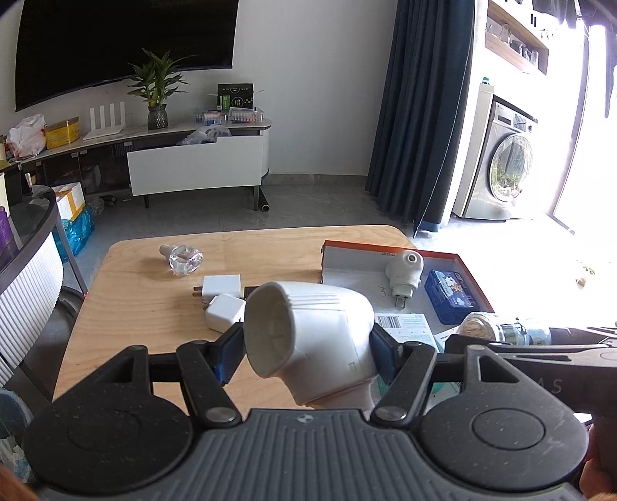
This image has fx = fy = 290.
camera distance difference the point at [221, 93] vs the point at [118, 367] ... 118.0 cm.
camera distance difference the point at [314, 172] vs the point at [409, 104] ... 54.8 cm.
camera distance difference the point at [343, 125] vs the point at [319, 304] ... 147.3 cm.
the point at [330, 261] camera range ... 43.4 cm.
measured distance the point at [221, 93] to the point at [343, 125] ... 74.0 cm.
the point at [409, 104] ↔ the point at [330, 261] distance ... 119.8 cm.
